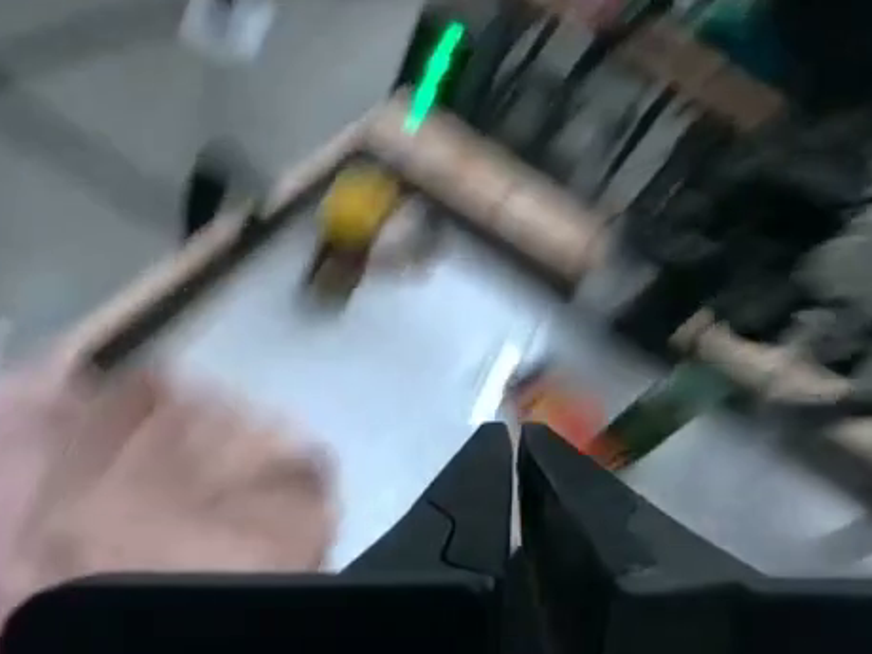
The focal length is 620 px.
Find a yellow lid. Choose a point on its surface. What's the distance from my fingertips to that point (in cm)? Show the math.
Where the fingertips would meet: at (518, 454), depth ≈ 11.0 cm
Yellow lid: at (363, 198), depth ≈ 55.6 cm
Ahead = object depth − fingertip depth = 55.6 − 11.0 = 44.6 cm
Right of the fingertips ≈ -9.9 cm
Down from the fingertips ≈ -15.4 cm
Straight-line distance = √(ahead² + right² + down²) = √(44.6² + (-9.9)² + (-15.4)²) = 48.2 cm
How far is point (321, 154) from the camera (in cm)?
68.6
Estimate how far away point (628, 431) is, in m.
0.547
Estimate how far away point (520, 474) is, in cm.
9.0
